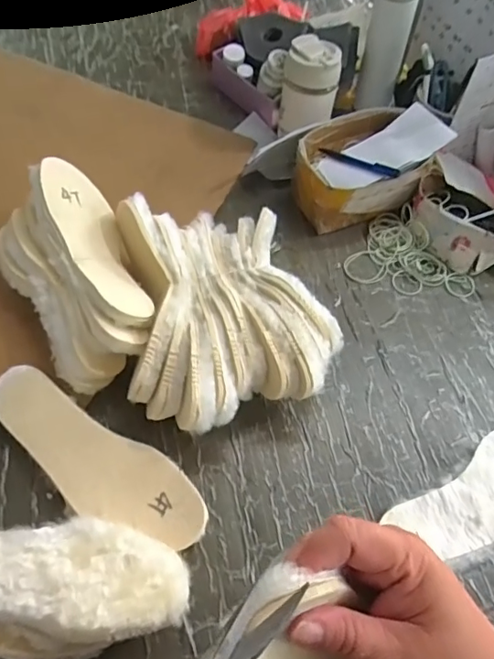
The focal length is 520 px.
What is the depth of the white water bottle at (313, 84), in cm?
80.9
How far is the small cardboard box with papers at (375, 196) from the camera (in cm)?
78.2
